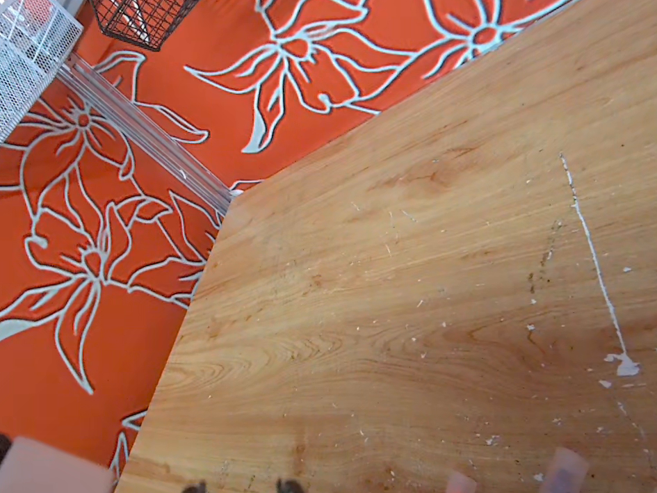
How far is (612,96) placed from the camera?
0.41 metres

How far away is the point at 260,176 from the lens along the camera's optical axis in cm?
83.6

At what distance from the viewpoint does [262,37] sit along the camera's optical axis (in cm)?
63.0

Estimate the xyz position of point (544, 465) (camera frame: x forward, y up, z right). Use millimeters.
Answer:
(292, -115, 117)

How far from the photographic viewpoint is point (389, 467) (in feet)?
1.15

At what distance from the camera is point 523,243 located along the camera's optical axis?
1.265 ft

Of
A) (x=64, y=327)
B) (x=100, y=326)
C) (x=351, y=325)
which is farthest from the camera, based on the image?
(x=100, y=326)

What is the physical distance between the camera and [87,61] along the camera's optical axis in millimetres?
710

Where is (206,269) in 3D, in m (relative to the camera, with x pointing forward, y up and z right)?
(0.756, -0.036, -0.208)

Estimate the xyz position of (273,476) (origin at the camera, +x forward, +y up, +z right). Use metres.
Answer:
(0.414, -0.191, -0.052)

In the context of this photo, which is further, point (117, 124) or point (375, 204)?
point (117, 124)

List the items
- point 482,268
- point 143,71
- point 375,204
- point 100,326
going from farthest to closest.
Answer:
1. point 143,71
2. point 100,326
3. point 375,204
4. point 482,268

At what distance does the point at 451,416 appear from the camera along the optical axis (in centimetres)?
34.3

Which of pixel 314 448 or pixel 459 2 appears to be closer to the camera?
pixel 314 448

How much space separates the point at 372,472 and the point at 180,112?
0.61 meters

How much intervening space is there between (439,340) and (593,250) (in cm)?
11.6

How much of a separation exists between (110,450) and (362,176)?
0.50 meters

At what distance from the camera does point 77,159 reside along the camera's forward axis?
69.1 centimetres

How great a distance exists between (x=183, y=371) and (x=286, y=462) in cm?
26.2

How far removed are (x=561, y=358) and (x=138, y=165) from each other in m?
0.68

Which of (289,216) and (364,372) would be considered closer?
(364,372)

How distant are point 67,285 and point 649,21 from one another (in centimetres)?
70.5

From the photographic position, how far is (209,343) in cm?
61.5
